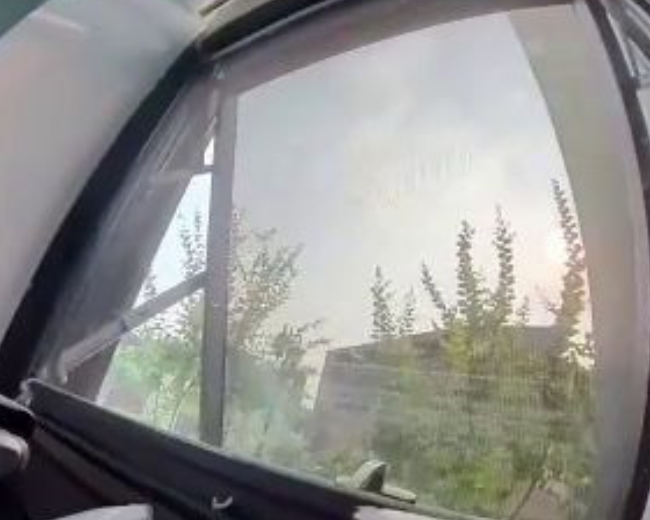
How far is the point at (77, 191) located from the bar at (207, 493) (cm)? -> 47.5 centimetres
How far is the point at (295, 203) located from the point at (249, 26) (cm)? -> 36.8 centimetres
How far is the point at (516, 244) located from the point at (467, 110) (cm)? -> 21.1 centimetres
